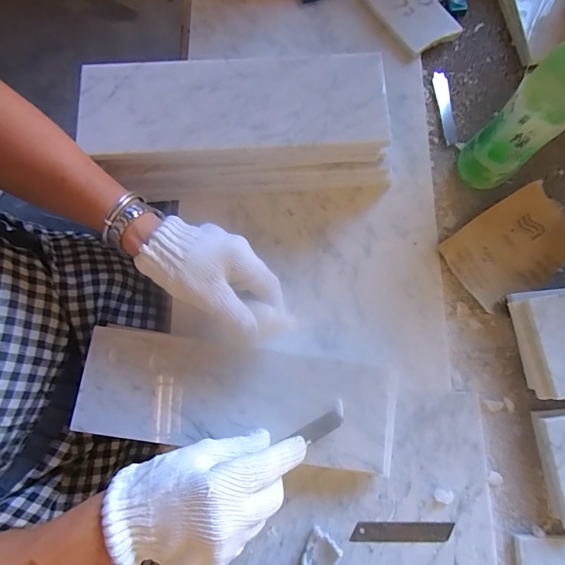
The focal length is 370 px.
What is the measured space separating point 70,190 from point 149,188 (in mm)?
109

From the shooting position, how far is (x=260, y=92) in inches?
14.50

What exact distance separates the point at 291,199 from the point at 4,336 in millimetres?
325

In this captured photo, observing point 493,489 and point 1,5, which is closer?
point 493,489

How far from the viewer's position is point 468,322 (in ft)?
1.361

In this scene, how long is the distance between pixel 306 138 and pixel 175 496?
0.320m

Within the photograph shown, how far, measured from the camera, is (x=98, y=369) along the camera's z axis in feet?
1.205

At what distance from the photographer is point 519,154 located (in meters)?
0.376

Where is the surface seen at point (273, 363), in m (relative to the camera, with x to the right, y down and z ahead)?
(-0.009, 0.081, 0.368)

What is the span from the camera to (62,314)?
0.406 meters

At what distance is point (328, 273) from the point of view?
16.52 inches

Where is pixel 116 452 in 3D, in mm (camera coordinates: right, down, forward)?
(-200, 205, 443)

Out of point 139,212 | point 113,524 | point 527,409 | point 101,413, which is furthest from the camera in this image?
point 527,409

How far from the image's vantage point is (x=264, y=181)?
41.7cm

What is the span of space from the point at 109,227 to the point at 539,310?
42.0 cm

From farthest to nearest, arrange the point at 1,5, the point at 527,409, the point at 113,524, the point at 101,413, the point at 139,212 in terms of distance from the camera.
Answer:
1. the point at 1,5
2. the point at 527,409
3. the point at 101,413
4. the point at 139,212
5. the point at 113,524

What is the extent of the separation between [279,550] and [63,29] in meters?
1.918

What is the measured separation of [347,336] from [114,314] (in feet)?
0.896

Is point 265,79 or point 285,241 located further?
point 285,241

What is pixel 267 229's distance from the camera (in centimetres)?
43.3

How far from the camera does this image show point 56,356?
390 millimetres

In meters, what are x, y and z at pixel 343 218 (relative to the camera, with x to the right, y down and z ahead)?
(0.071, -0.076, 0.433)
